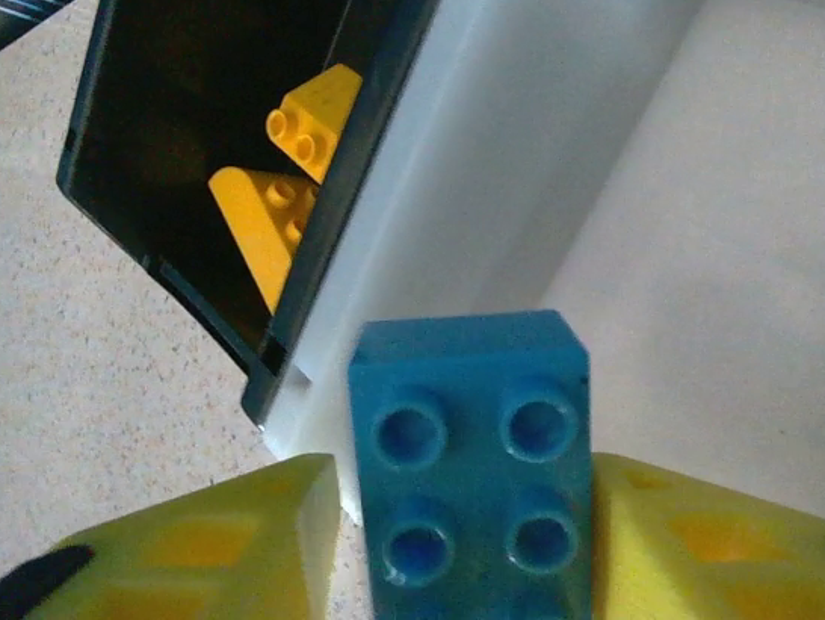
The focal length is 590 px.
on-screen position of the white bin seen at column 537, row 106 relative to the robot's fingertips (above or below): Above.
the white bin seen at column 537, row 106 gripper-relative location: Right 1.7 centimetres, up 4.7 centimetres, forward 5.7 centimetres.
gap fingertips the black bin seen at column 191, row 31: 16.7 centimetres.
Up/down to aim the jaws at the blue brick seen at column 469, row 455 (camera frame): Up.
